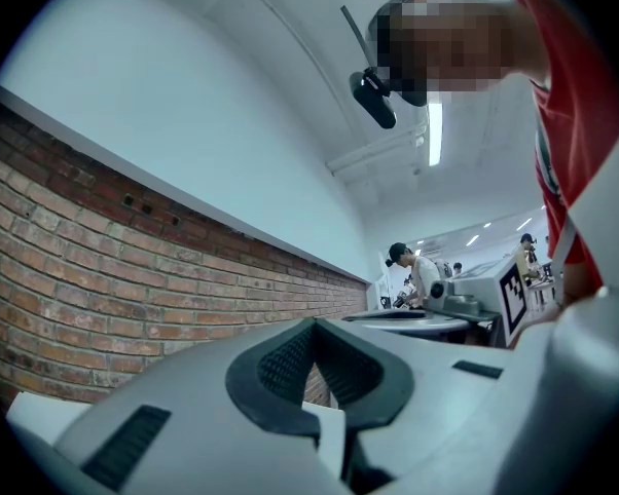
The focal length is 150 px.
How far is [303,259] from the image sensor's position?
1.250m

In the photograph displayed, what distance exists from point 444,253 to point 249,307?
5.241 meters

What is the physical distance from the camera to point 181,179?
429mm

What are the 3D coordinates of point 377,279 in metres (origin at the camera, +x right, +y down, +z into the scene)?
(1.336, 0.642, 2.871)

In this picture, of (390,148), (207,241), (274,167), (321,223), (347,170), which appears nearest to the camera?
(207,241)

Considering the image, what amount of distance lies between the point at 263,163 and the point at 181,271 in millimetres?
720

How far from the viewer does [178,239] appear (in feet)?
1.668

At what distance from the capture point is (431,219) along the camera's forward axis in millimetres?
2675

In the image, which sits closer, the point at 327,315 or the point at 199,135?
the point at 199,135

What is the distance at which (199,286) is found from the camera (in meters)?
0.549

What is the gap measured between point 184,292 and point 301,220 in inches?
32.04

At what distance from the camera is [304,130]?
1574mm

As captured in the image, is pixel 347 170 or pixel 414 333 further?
pixel 347 170

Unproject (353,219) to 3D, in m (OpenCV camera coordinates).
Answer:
(0.744, -0.481, 2.562)

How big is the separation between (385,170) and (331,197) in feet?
4.846

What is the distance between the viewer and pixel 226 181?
1.972 ft

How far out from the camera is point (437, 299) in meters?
0.134
